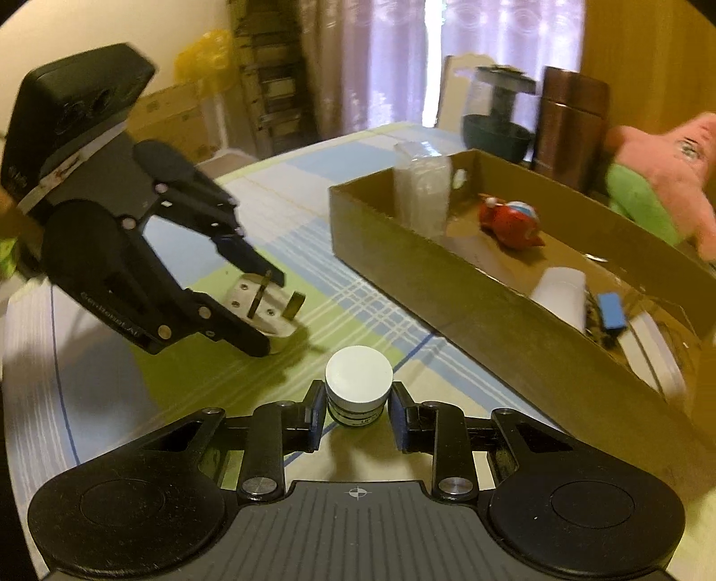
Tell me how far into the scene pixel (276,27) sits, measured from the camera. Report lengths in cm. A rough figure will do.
approx. 149 cm
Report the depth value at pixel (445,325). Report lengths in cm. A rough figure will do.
approx. 20 cm
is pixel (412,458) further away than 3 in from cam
yes
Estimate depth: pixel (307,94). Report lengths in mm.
approx. 1871 mm
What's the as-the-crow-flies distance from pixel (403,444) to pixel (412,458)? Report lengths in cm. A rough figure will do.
approx. 7 cm
